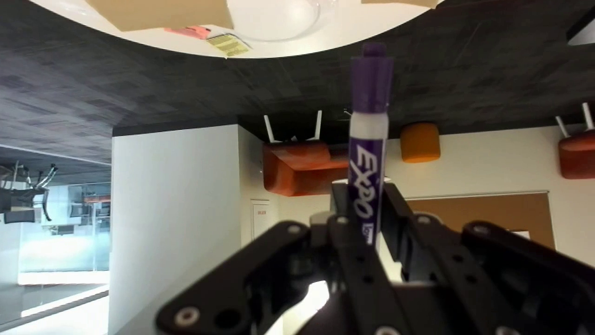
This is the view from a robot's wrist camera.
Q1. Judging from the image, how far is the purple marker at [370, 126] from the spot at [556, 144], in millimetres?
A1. 5147 millimetres.

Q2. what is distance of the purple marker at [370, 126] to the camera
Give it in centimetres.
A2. 14.5 centimetres.

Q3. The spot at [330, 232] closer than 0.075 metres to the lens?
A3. No.

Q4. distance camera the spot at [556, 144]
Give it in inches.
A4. 166.1 inches.

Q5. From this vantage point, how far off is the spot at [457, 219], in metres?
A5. 4.330 metres.

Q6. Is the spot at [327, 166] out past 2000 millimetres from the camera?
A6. Yes.

